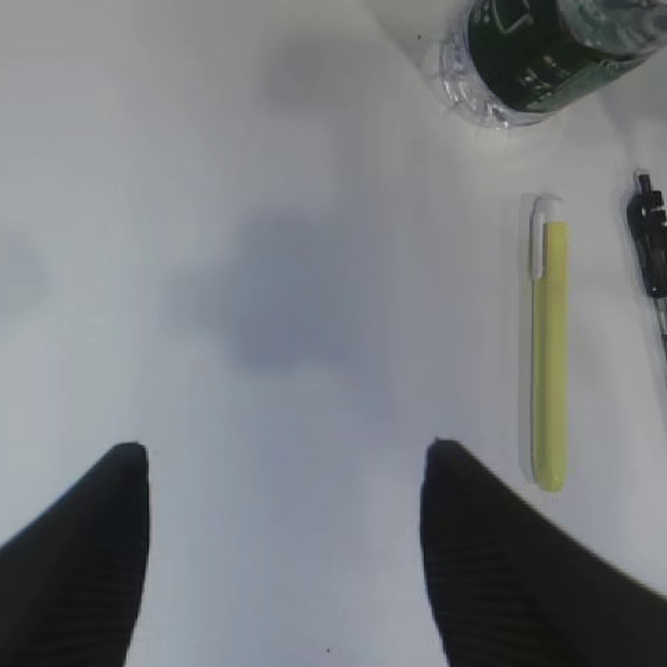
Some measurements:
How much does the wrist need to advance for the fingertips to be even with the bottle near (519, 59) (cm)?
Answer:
About 17.8 cm along the axis.
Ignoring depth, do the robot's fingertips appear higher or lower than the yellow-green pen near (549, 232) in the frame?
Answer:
In the frame, the robot's fingertips appear lower than the yellow-green pen near (549, 232).
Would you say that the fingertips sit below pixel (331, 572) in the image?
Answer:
No.
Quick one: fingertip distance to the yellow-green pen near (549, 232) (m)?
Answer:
Around 0.230 m, I'd say.
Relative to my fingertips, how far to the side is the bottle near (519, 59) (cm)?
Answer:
9.0 cm right.
